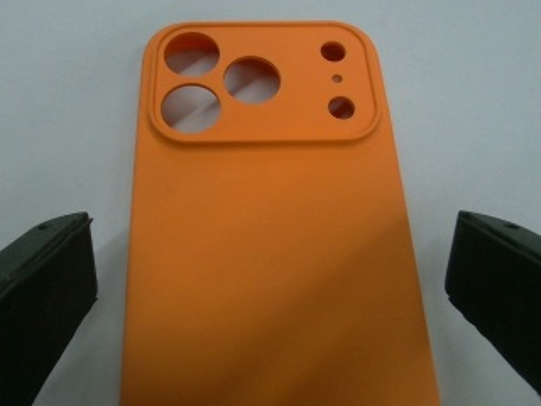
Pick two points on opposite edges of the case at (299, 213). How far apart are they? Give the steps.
True size ≈ 7.5 cm
Opposite edges: (132, 213), (406, 213)
Size in pixels = 406 - 132 = 274 px
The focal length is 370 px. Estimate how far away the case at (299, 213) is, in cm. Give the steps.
Depth = focal length · true size / size in pixels = 370 · 7.5 / 274 = 10.1 cm
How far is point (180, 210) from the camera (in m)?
0.099
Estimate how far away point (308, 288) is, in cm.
9.3
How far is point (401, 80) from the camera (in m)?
0.127
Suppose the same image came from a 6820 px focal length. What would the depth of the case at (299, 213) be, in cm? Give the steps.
Depth = focal length · true size / size in pixels = 6820 · 7.5 / 274 = 186.7 cm
